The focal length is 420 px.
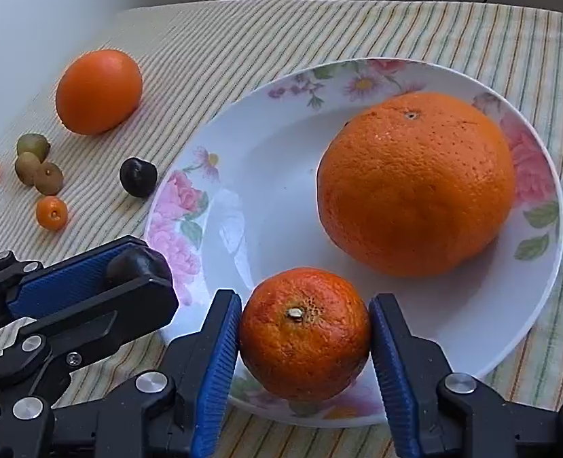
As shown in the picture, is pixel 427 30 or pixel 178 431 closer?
pixel 178 431

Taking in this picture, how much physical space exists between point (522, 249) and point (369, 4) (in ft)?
0.80

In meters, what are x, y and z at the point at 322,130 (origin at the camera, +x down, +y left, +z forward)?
(-0.051, -0.021, 0.215)

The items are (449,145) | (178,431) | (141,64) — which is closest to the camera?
(178,431)

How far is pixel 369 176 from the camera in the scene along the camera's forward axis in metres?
0.13

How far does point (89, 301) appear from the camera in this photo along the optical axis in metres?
0.12

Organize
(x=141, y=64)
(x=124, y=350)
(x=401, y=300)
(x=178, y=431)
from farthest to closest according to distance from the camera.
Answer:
(x=141, y=64)
(x=124, y=350)
(x=401, y=300)
(x=178, y=431)

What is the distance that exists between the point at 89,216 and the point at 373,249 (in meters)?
0.21

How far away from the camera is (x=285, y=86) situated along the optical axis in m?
0.22

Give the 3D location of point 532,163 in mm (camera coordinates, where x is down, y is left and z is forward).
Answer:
(-25, -101, 145)

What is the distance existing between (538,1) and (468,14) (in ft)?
0.76

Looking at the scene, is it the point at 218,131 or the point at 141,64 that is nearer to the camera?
the point at 218,131

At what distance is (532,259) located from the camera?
5.04 inches

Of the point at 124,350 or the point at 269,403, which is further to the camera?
the point at 124,350

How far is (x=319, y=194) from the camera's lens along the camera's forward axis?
149mm

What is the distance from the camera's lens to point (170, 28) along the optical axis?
0.39m

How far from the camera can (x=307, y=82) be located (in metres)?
0.22

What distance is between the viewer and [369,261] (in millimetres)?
143

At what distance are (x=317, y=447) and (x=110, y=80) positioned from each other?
28.2 cm

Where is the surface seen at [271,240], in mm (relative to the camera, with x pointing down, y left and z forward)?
(5, 5, 200)

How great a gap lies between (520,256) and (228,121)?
6.18 inches

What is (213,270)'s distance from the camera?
0.18 metres
